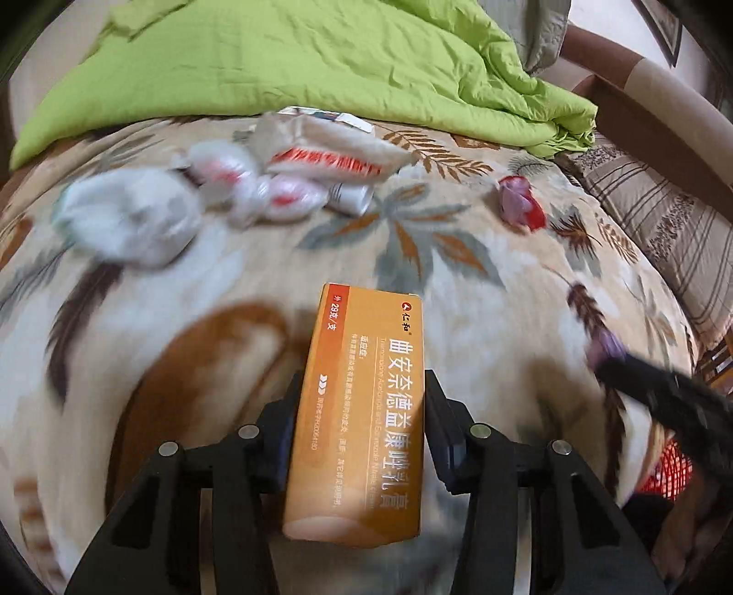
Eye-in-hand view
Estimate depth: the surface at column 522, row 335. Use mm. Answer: Estimated at 169mm.
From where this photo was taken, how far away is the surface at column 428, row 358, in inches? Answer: Depth: 5.7in.
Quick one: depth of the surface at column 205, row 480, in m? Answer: It's roughly 0.060m from the lens.
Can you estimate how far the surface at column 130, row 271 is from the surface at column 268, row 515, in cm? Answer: Estimated: 16.0cm.
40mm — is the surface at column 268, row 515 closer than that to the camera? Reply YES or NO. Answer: NO
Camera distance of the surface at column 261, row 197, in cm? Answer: 16.3cm, roughly.
